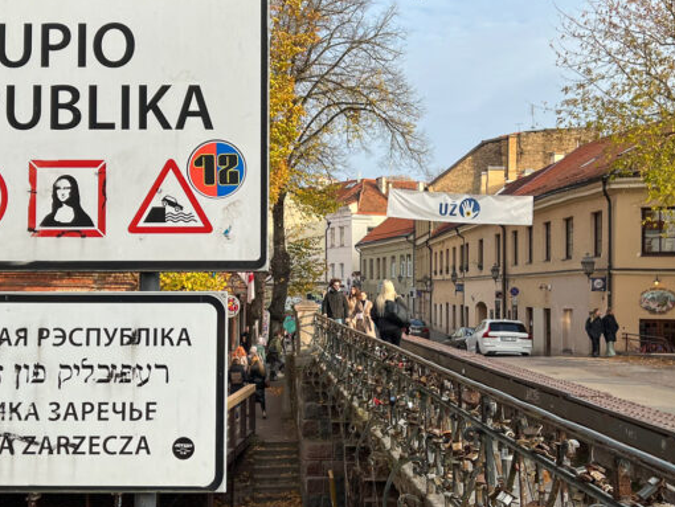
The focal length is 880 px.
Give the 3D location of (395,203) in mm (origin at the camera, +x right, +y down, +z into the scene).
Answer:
(1574, -1387, 24410)

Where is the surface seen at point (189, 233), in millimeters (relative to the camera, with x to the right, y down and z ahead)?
(-370, -50, 2190)

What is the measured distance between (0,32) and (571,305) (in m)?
34.8

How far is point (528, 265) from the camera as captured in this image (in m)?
40.5

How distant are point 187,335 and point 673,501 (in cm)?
571

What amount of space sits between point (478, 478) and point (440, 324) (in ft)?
172

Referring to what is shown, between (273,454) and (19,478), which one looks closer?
(19,478)

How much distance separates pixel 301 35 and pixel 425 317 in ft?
146

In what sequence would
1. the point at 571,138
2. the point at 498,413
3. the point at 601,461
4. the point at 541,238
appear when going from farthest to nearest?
the point at 571,138
the point at 541,238
the point at 498,413
the point at 601,461

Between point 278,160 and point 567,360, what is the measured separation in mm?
9212

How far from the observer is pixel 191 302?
7.23ft

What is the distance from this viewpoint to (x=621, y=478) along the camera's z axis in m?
3.69

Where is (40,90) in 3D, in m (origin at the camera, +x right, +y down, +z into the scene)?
(-0.77, -0.42, 2.23)

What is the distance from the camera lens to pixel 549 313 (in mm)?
37855

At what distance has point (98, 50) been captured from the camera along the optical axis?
7.39 ft

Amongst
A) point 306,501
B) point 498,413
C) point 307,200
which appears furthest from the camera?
point 307,200

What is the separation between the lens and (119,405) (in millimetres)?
2179

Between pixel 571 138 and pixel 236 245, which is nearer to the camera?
pixel 236 245

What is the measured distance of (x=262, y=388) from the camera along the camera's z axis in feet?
82.1

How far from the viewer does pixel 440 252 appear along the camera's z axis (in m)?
58.3

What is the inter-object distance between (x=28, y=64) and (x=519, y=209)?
83.4ft

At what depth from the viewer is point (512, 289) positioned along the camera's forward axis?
42.3 m

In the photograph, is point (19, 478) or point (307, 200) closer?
point (19, 478)
